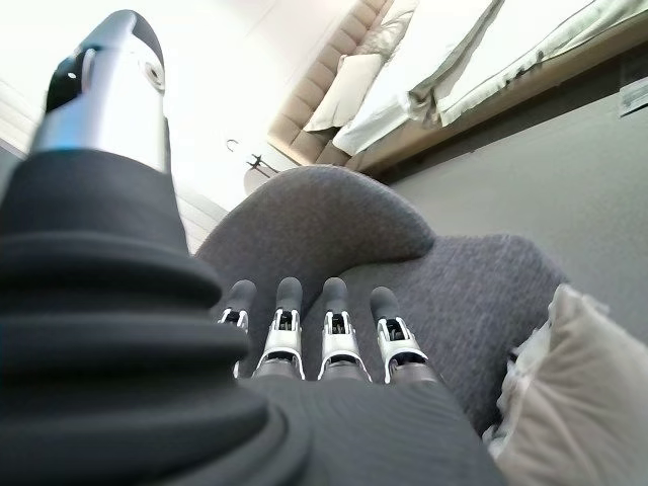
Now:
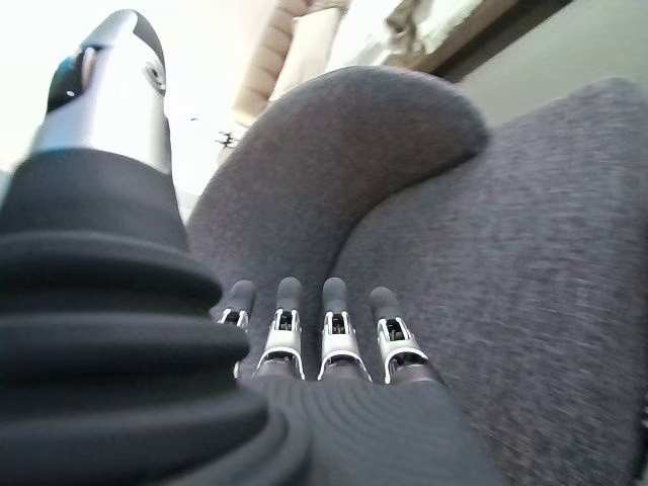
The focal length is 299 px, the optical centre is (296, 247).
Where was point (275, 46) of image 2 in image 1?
[319, 80]
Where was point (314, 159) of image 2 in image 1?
[305, 223]
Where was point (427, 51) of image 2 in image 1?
[443, 123]
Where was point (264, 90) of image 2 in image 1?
[301, 120]
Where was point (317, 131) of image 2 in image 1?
[309, 205]
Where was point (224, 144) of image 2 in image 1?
[253, 166]
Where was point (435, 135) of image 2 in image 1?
[392, 235]
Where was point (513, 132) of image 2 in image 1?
[441, 253]
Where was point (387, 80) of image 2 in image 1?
[360, 189]
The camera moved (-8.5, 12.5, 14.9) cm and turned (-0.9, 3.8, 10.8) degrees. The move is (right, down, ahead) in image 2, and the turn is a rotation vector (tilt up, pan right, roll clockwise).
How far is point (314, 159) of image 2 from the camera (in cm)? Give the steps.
Match in image 1: (305, 223)
Lens distortion: small
Corrected for the turn = (305, 223) rotated by (0.9, -3.8, -10.8) degrees = (280, 219)
Shift in y = 219 − 159 = 60 px
Pixels from centre = 219 − 247 = -28 px
Depth = (focal length × move down − pixels from centre × move ahead) / shift = (299 × 12.5 − (-28) × 14.9) / 60 = (3737.5 − (-417.2)) / 60 = 4154.7 / 60 = 69.2 cm
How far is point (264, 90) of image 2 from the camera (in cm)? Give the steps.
Match in image 1: (301, 120)
Lens distortion: small
Corrected for the turn = (301, 120) rotated by (0.9, -3.8, -10.8) degrees = (257, 117)
Shift in y = 117 − 90 = 27 px
Pixels from centre = 117 − 247 = -130 px
Depth = (focal length × move down − pixels from centre × move ahead) / shift = (299 × 12.5 − (-130) × 14.9) / 27 = (3737.5 − (-1937)) / 27 = 5674.5 / 27 = 210.2 cm
